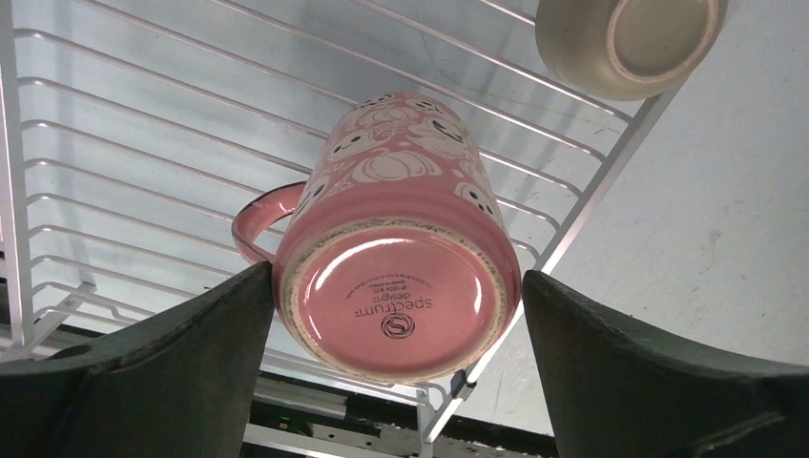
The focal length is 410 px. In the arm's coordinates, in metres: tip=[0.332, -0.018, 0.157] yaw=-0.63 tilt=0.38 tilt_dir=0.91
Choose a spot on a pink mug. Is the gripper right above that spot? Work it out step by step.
Pink mug: pixel (394, 261)
Spot straight below the gripper: (402, 279)
Error right in the picture ≈ -0.003 m
Error up in the picture ≈ 0.018 m
Picture right, in the arm's axes = (cos(yaw), sin(yaw)) = (cos(-0.63), sin(-0.63)) = (0.808, -0.589)
Picture up, in the arm's axes = (-sin(yaw), cos(yaw)) = (0.589, 0.808)
Move = error right × picture right + error up × picture up = -0.003 × (0.808, -0.589) + 0.018 × (0.589, 0.808) = (0.008, 0.016) m
New position = tip + move = (0.332, -0.018) + (0.008, 0.016) = (0.340, -0.002) m
Length of the move = √(0.008² + 0.016²) = 0.018 m
Lined up (within 0.02 m)? 0.018 < 0.02, so yes
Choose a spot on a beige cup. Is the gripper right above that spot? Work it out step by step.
Beige cup: pixel (625, 48)
Spot straight below the gripper: (402, 279)
Error right in the picture ≈ 0.087 m
Error up in the picture ≈ 0.073 m
Picture right, in the arm's axes = (cos(yaw), sin(yaw)) = (cos(-0.63), sin(-0.63)) = (0.808, -0.589)
Picture up, in the arm's axes = (-sin(yaw), cos(yaw)) = (0.589, 0.808)
Move = error right × picture right + error up × picture up = 0.087 × (0.808, -0.589) + 0.073 × (0.589, 0.808) = (0.113, 0.008) m
New position = tip + move = (0.332, -0.018) + (0.113, 0.008) = (0.445, -0.010) m
Length of the move = √(0.113² + 0.008²) = 0.113 m
Lined up (within 0.02 m)? 0.113 ≥ 0.02, so no
